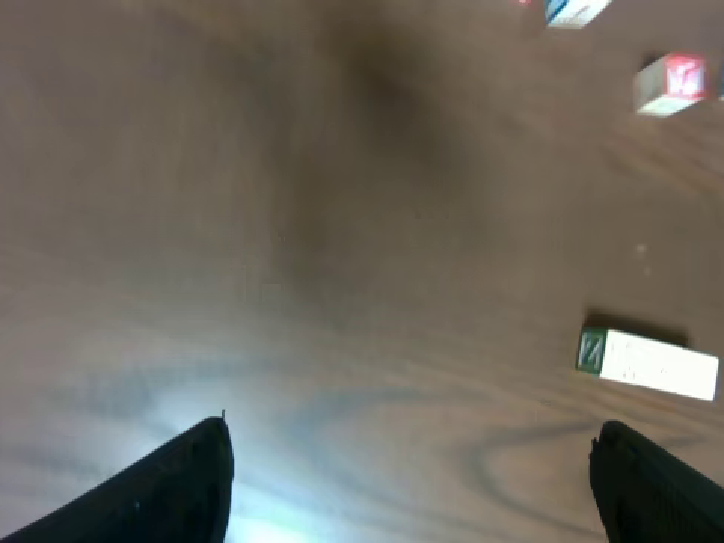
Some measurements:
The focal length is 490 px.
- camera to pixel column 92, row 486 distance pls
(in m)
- 0.273 m from the camera.
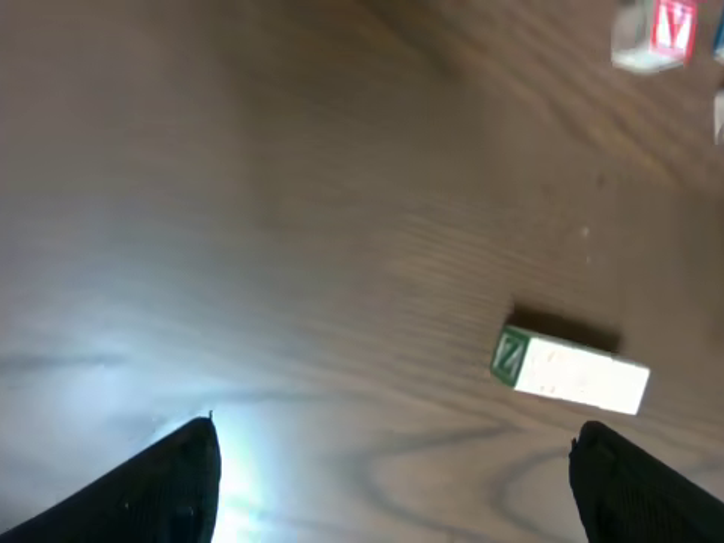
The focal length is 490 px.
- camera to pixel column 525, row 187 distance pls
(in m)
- 0.277 m from the camera.
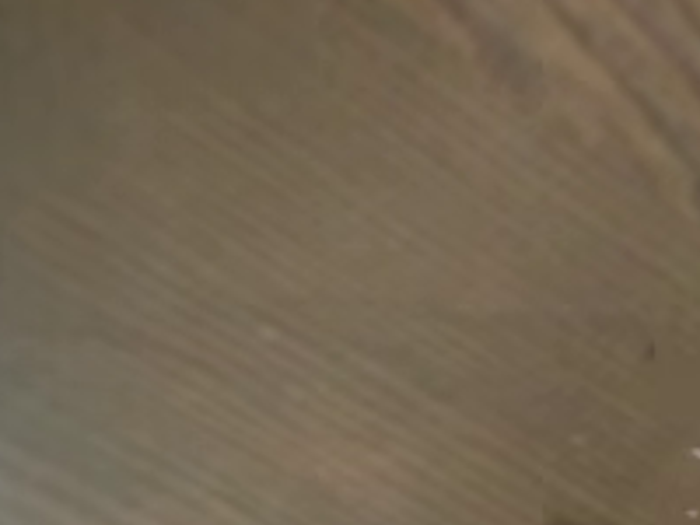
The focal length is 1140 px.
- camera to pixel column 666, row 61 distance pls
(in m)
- 0.318 m from the camera.
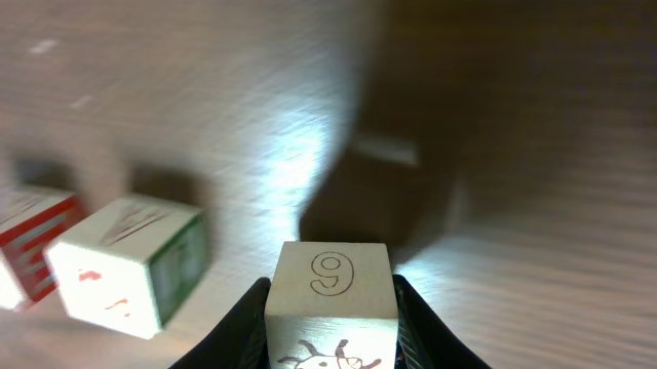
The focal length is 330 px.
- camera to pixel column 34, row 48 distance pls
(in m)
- 0.099 m from the camera.
